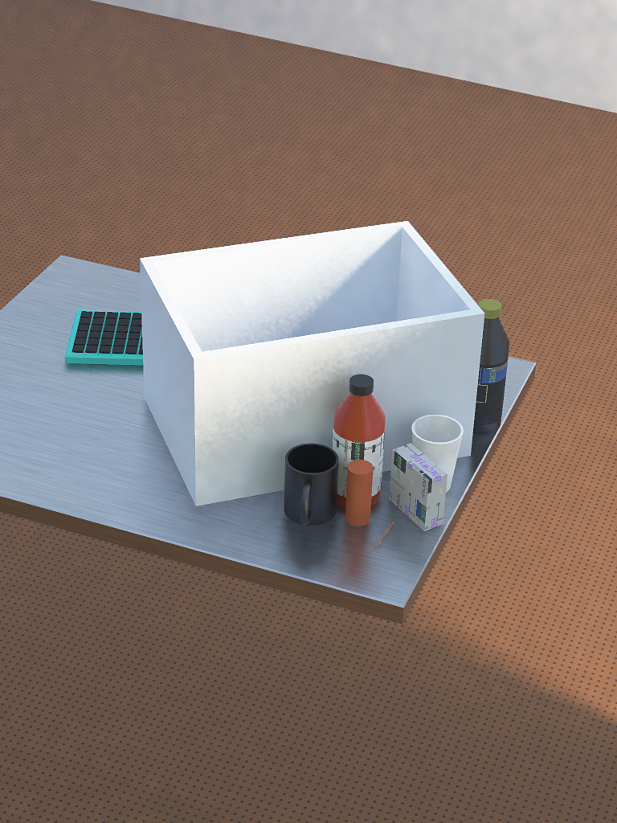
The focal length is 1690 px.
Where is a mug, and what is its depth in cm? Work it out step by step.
Position in the image: (311, 484)
Endpoints: (309, 525), (312, 444)
Size in pixels = sqrt((312 - 309)^2 + (525 - 444)^2) = 81 px
Actual size: about 10.2 cm
Distance from the camera = focal length * actual size / size in pixels = 1690 * 10.2 / 81 = 212.8 cm
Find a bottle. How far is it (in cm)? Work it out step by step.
Position in the image: (359, 434)
Endpoints: (332, 439), (383, 442)
Size in pixels = sqrt((383 - 332)^2 + (442 - 439)^2) = 51 px
Actual size: about 6.3 cm
Distance from the camera = focal length * actual size / size in pixels = 1690 * 6.3 / 51 = 208.8 cm
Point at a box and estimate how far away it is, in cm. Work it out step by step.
Position in the image: (418, 486)
Endpoints: (415, 523), (420, 451)
Size in pixels = sqrt((420 - 415)^2 + (523 - 451)^2) = 72 px
Actual size: about 9.0 cm
Distance from the camera = focal length * actual size / size in pixels = 1690 * 9.0 / 72 = 211.2 cm
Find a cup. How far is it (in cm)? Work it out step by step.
Position in the image: (439, 441)
Endpoints: (416, 447), (456, 456)
Size in pixels = sqrt((456 - 416)^2 + (456 - 447)^2) = 41 px
Actual size: about 5.3 cm
Distance from the camera = focal length * actual size / size in pixels = 1690 * 5.3 / 41 = 218.5 cm
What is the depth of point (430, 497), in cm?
208.7
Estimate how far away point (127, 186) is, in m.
4.404
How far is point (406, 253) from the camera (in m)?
2.320
